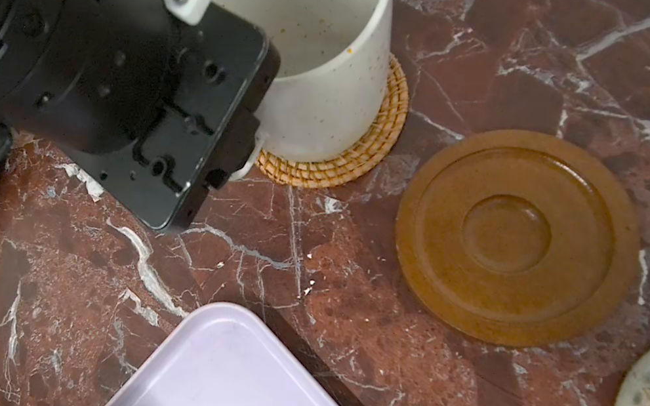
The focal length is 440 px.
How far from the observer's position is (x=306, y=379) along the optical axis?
0.243 m

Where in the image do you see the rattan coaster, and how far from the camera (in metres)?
(354, 155), 0.289 metres

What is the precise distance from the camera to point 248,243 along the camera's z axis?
0.933 feet

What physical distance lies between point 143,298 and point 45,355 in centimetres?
8.5

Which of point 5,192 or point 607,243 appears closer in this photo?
point 607,243

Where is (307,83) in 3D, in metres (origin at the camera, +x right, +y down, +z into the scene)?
(-0.010, -0.048, 0.204)

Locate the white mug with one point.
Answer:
(326,31)

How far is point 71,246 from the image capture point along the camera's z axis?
297 mm

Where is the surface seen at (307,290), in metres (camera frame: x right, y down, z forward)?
(-0.012, 0.050, 0.271)

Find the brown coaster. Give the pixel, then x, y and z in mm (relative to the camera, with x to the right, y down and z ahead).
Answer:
(517, 237), at (97, 19, 265)

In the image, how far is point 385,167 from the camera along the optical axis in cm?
29.1

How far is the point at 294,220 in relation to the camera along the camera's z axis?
0.286 metres

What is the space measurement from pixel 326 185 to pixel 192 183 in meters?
0.160

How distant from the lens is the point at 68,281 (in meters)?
0.288

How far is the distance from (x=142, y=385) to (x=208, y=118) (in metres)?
0.194

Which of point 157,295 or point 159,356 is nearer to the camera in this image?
point 159,356

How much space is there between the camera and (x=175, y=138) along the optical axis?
0.136 meters

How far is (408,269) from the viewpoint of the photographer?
10.18 inches

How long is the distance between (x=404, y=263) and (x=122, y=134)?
17.4cm
